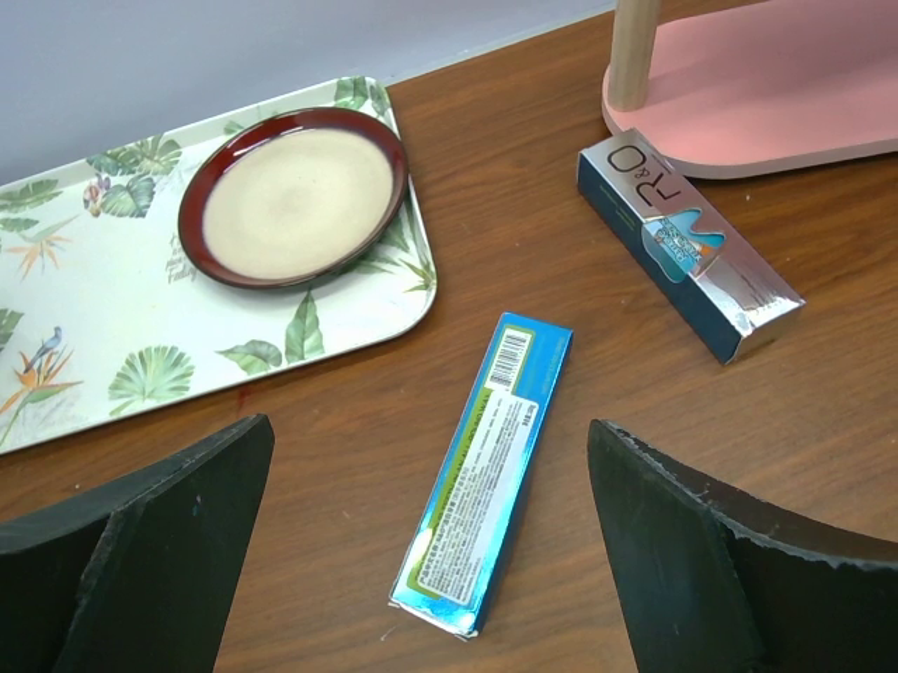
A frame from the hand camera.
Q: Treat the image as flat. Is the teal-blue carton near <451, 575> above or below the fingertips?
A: below
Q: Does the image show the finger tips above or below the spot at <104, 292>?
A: below
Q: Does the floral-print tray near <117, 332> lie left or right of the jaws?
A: left
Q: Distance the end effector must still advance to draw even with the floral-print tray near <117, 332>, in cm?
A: approximately 22.8 centimetres
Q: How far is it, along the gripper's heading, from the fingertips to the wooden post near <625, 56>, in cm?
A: approximately 34.2 centimetres
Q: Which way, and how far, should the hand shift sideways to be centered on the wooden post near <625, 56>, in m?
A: 0.134 metres right
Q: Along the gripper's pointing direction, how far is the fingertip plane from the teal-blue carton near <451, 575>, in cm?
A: approximately 2.0 centimetres
